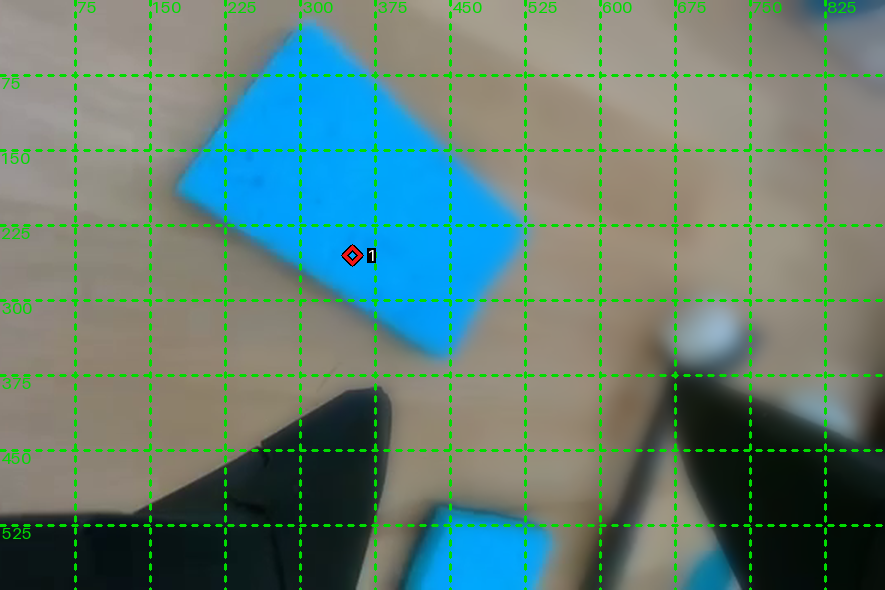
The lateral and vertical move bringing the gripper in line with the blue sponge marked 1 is 5.2 cm left and 1.0 cm up.
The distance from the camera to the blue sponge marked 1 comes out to 17.6 cm.
